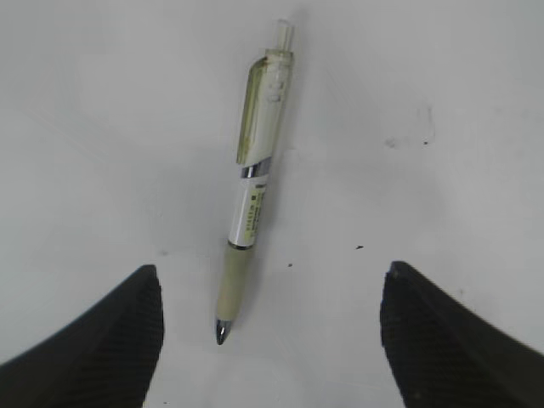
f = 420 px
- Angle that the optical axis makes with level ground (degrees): 70
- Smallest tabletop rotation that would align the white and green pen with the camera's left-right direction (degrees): 80
